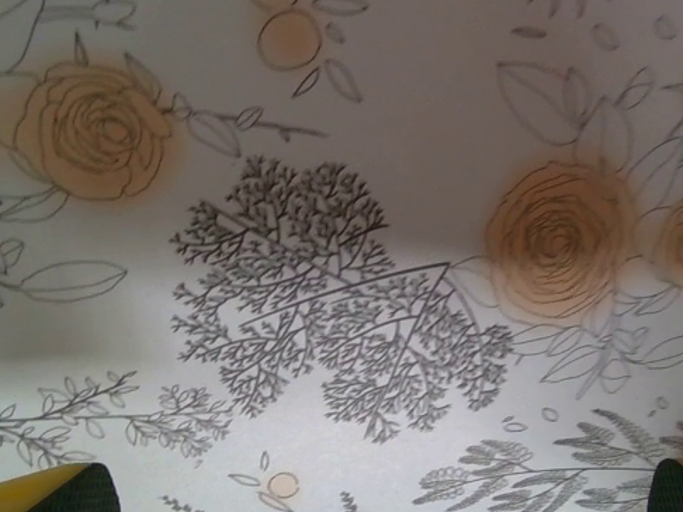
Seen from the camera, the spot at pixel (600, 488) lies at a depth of 15 centimetres.
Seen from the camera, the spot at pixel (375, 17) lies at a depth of 12 centimetres.
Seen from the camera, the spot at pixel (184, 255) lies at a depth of 12 centimetres.
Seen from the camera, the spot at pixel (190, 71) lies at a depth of 11 centimetres.
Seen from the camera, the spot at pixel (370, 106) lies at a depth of 12 centimetres.
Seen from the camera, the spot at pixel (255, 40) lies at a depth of 11 centimetres.
